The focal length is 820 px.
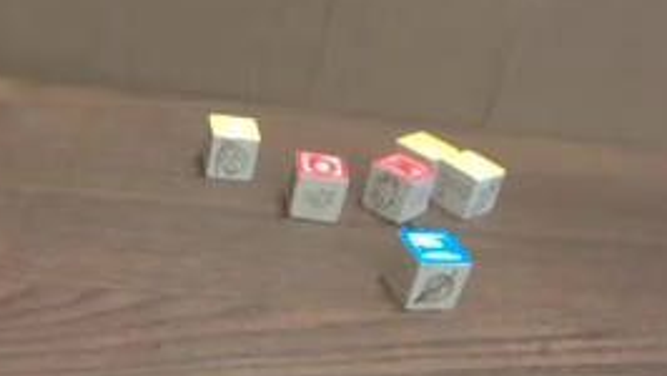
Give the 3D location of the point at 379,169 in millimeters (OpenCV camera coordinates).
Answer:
(25, -11, 510)

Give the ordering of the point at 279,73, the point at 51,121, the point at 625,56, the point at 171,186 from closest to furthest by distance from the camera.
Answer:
1. the point at 171,186
2. the point at 51,121
3. the point at 279,73
4. the point at 625,56

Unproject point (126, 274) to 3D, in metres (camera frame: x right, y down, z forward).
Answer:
(-0.105, 0.044, 0.401)

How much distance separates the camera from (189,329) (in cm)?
37.7

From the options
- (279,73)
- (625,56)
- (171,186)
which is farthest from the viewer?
(625,56)

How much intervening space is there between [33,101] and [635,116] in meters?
0.478

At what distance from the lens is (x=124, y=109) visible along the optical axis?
56.6 cm

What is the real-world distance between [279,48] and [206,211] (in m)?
0.192

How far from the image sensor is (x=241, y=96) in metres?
0.631

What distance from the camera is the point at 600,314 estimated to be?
479 mm

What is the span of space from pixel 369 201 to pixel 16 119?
238 millimetres

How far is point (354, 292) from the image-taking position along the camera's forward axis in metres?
0.439

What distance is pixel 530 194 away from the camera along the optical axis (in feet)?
1.948

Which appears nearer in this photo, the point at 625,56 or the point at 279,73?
the point at 279,73

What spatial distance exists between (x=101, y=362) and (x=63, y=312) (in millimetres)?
38

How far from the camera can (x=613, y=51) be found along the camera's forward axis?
2.237 feet

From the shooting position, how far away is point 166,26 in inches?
23.27

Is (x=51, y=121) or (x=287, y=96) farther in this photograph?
(x=287, y=96)

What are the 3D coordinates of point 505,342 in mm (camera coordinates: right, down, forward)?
(83, 77, 432)

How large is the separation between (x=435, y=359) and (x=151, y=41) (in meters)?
0.325

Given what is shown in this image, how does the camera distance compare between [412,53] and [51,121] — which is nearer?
[51,121]

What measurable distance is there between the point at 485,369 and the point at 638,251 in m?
0.191

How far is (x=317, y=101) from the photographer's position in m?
0.648
